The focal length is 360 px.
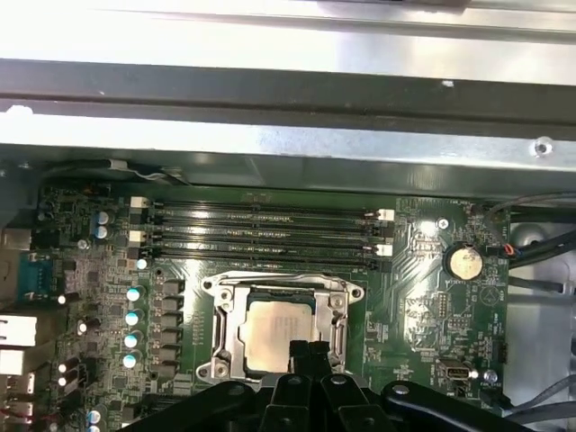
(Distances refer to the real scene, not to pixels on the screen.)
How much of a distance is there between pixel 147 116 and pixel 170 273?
0.540 feet

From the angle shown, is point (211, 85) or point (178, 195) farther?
point (178, 195)

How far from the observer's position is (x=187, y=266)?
0.743ft

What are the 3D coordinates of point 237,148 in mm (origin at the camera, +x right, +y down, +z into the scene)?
(-11, -16, 78)

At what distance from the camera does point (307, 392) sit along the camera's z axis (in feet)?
0.354

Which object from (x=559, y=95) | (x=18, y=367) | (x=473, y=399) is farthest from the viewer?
(x=473, y=399)

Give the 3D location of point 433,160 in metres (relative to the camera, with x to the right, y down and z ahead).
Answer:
(0.032, -0.013, 0.078)

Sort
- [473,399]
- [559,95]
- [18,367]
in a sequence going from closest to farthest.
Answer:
[559,95] < [18,367] < [473,399]

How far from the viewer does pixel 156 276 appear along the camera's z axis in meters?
0.227

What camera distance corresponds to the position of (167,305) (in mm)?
220

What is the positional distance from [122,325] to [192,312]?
46 millimetres

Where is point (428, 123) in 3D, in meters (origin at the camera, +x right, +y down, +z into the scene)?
(0.031, -0.021, 0.078)

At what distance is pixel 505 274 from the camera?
22.4 cm

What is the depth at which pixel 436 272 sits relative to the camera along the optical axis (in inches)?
8.84

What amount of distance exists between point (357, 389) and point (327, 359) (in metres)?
0.029

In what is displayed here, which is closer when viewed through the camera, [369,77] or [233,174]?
[369,77]

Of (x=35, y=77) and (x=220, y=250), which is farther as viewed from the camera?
(x=220, y=250)

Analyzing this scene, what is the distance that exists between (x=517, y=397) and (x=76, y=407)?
0.286m

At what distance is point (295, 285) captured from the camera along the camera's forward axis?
0.222m

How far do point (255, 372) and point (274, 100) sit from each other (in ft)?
0.612

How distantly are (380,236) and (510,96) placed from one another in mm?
141

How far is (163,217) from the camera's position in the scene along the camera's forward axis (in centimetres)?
22.4

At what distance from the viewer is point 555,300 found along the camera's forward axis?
23.7cm
